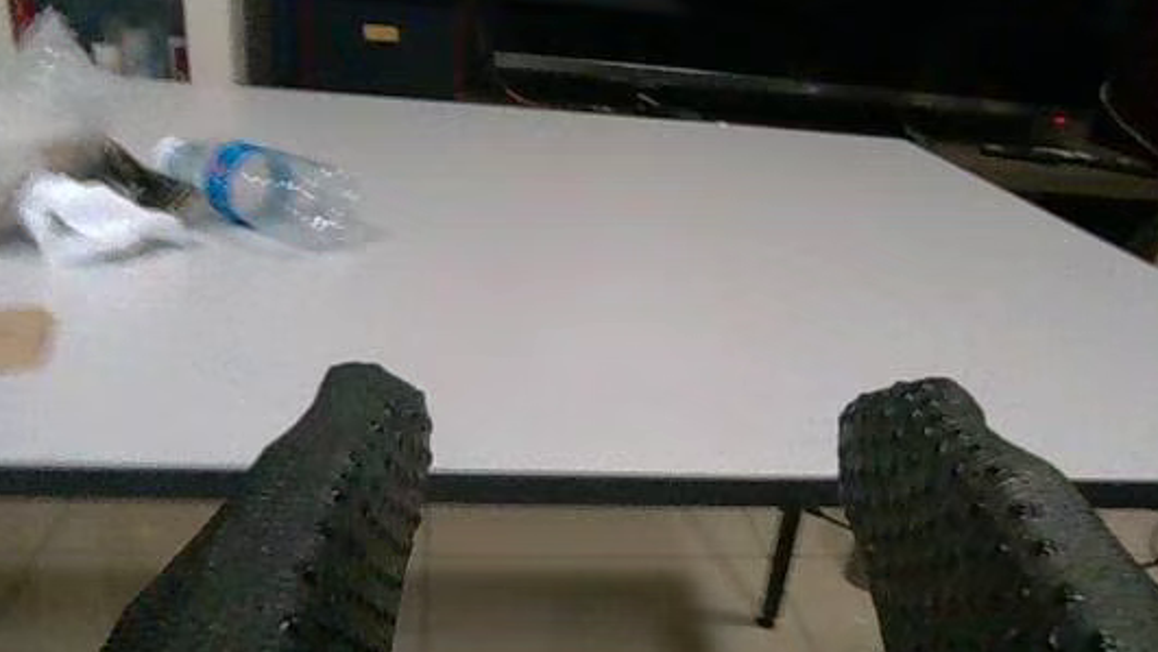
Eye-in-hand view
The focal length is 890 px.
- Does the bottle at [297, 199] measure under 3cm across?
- nope
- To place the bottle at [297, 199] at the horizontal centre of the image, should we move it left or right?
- right
